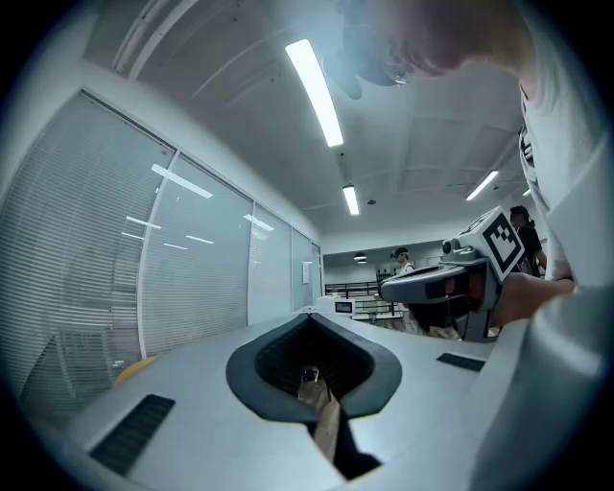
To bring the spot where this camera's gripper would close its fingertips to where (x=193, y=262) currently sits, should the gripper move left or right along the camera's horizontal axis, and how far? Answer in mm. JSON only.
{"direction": "left", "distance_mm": 1042}

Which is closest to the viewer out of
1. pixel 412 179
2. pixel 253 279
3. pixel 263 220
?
pixel 253 279

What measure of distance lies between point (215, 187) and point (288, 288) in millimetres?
2002

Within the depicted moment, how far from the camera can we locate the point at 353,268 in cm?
496.7

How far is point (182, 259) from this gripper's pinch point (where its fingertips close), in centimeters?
142.0

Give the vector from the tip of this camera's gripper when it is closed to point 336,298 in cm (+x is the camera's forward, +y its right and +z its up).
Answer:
(220.4, 48.8, -85.6)

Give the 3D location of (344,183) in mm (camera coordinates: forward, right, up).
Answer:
(3119, 879, 1409)

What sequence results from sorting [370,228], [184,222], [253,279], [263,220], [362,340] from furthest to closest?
1. [370,228]
2. [263,220]
3. [253,279]
4. [184,222]
5. [362,340]

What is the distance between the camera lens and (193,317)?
3.325 ft

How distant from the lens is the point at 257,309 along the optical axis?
178.1cm

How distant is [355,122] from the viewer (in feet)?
5.917

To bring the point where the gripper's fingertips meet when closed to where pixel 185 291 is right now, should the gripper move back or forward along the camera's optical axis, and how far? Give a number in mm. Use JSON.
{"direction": "forward", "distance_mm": 898}

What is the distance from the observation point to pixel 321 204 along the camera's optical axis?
12.732ft

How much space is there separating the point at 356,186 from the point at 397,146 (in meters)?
1.301

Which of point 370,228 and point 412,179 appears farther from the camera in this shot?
point 370,228

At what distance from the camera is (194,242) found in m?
1.149

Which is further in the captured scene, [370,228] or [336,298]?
[370,228]

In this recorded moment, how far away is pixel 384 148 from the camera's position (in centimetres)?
219.9

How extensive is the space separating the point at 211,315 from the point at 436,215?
18.986 feet

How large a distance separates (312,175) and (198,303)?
9.534 ft

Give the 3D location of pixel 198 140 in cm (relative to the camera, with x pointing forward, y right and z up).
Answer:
(112.2, -115.7, 111.5)

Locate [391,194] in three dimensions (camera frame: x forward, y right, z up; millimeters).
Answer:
(3434, 2284, 1358)

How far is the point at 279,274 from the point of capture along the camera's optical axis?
2.410 metres

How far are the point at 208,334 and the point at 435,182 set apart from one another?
17.029 ft

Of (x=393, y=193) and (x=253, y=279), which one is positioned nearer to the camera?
(x=253, y=279)

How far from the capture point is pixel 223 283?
1388 mm

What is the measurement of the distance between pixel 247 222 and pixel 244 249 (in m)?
0.384
